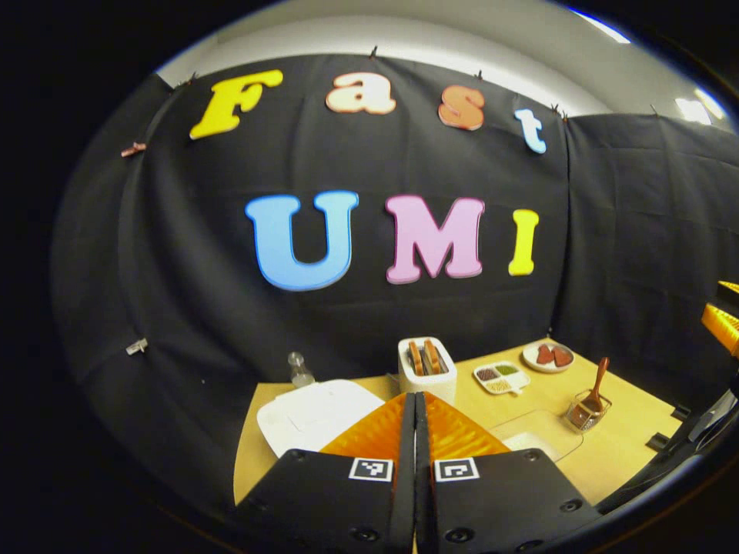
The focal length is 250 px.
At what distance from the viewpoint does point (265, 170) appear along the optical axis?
0.624 metres

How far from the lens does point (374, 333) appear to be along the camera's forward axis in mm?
787

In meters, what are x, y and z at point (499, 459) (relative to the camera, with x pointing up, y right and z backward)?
(-0.073, 0.041, -0.054)

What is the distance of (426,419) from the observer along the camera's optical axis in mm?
102

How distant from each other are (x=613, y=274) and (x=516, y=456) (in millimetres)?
1238

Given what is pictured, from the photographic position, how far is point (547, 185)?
2.600 feet

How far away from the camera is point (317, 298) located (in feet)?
2.400

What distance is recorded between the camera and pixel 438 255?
0.767 metres

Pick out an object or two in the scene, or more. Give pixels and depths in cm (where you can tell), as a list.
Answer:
- wooden spoon [597, 383]: 31.7 cm
- small clear bottle [299, 369]
- wire chopstick holder [586, 412]
- white rice cooker [313, 415]
- plate [548, 356]: 67.8 cm
- wooden table [610, 454]

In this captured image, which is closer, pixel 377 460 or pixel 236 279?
pixel 377 460

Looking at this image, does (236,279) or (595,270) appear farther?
(595,270)

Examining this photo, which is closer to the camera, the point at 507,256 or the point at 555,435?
the point at 555,435

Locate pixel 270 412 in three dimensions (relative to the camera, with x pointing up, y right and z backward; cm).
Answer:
(-28.5, -20.1, -37.6)

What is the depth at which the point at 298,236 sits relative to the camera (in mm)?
684

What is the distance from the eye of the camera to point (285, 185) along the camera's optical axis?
0.646 metres

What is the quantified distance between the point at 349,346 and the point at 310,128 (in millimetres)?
799

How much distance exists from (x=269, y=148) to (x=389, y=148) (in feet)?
1.219

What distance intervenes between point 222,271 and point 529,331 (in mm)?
1235
